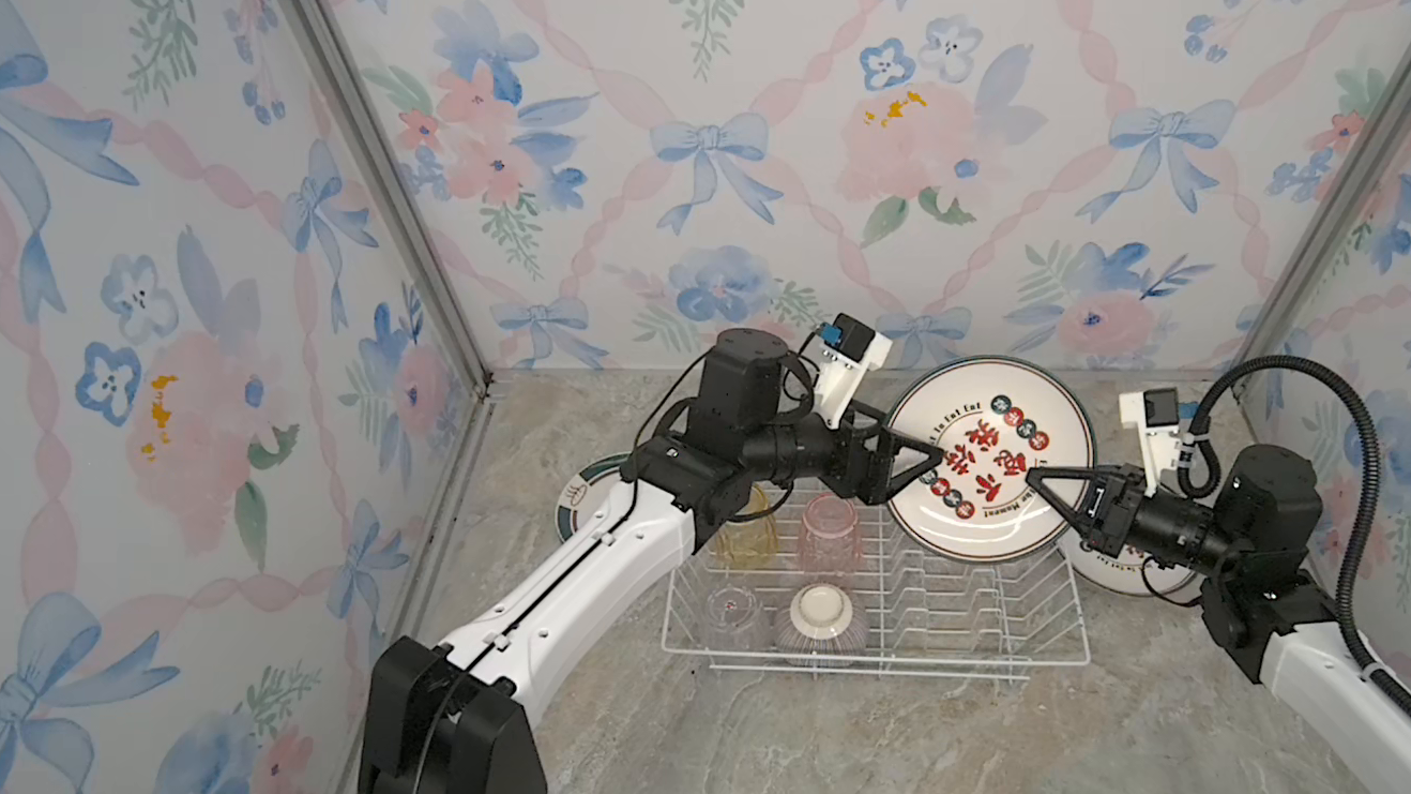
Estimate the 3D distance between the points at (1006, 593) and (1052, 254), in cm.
47.5
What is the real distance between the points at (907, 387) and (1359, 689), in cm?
40.1
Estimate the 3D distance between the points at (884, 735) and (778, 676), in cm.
13.7
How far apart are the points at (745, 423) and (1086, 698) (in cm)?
55.9
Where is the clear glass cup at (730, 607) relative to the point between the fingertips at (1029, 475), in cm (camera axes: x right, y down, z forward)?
-29.3, 14.4, 10.8
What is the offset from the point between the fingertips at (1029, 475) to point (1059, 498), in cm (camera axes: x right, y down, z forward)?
2.4, 2.1, -1.5
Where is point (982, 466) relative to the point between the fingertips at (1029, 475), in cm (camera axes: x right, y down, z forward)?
-4.5, -0.8, -0.3
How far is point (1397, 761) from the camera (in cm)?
48.1
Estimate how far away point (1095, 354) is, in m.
1.25
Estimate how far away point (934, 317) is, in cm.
119.5
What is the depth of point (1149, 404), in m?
0.68
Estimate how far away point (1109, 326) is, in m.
1.20
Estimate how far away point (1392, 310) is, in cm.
95.7
